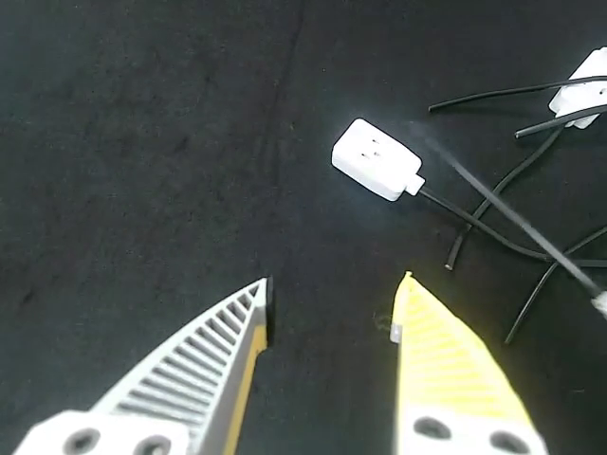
### Looking at this photo, what's the depth of the spot at pixel <250, 173>?
27.5 cm

### Who is nearer to the camera, the white outlet socket at <377, 159> or the spot at pixel <261, 295>?
the spot at pixel <261, 295>

### What's the depth of the spot at pixel <386, 404> in this frame?
23.0 cm

### Is the spot at pixel <516, 433> more in the foreground than the spot at pixel <229, 265>? (yes/no)
yes

### What is the Euclidean distance between the white outlet socket at <377, 159> and the spot at pixel <229, 265>?
10.8 cm

### Could you estimate how far the spot at pixel <126, 337> is from the camera?
24.3 cm

### What depth does the camera see the spot at pixel <572, 275> at?
25.2 cm

